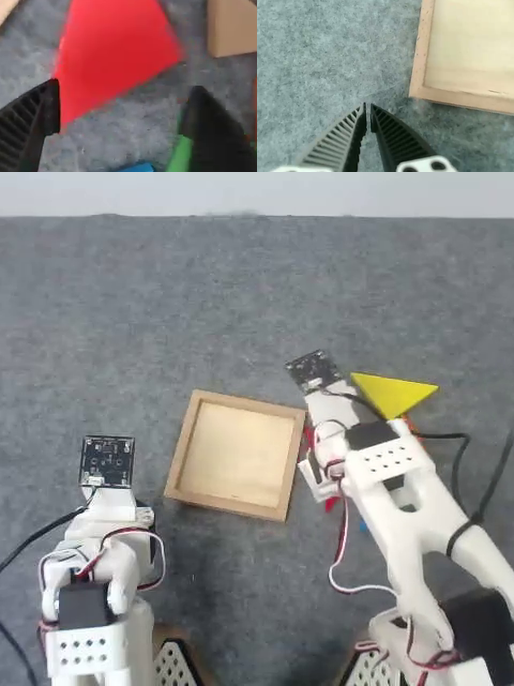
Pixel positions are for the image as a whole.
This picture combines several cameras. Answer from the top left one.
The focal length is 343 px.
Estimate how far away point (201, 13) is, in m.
0.139
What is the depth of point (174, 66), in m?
0.145
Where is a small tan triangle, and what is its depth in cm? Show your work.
Pixel: (239, 22)
Edge pixels: (211, 55), (256, 5)
Span in pixels = sqrt((256 - 211)**2 + (55 - 5)**2) = 67 px
True span ~ 2.5 cm
Depth = focal length * true span / span in pixels = 343 * 2.5 / 67 = 12.8 cm
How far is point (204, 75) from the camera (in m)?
0.146
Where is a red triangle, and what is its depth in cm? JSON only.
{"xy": [113, 15], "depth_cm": 13.3}
